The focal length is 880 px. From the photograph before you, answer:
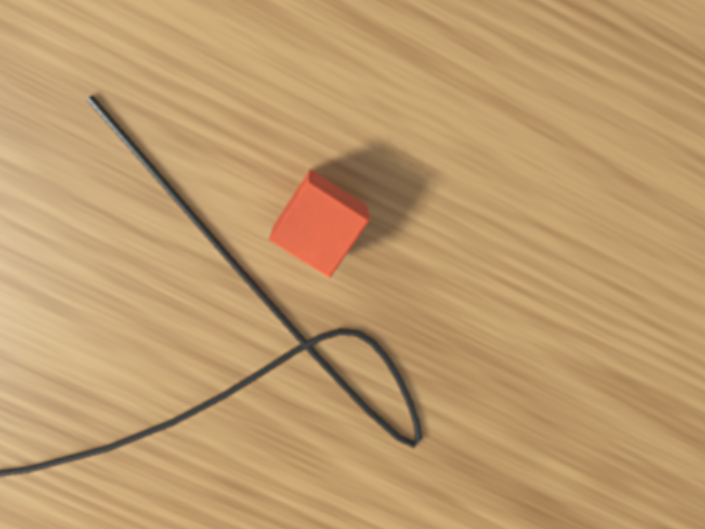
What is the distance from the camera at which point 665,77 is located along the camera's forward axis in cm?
40.9

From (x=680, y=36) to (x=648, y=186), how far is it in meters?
0.071

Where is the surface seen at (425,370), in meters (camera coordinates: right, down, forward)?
(0.037, 0.054, 0.444)

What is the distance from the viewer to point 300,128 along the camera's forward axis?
0.411 metres

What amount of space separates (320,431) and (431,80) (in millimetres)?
185

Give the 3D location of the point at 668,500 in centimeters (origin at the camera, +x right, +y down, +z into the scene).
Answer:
(16.8, 12.6, 46.6)

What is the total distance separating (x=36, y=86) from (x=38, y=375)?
14.3 centimetres

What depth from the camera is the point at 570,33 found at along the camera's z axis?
403mm

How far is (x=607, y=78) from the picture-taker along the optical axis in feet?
1.340

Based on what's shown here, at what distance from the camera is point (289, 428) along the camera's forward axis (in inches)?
17.74

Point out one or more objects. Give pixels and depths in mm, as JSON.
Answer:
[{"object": "cube", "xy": [320, 223], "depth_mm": 390}]

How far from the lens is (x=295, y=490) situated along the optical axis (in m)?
0.460

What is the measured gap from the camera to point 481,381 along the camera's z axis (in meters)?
0.446

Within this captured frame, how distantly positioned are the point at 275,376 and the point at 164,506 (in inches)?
3.70

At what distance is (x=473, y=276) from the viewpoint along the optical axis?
43.2 centimetres
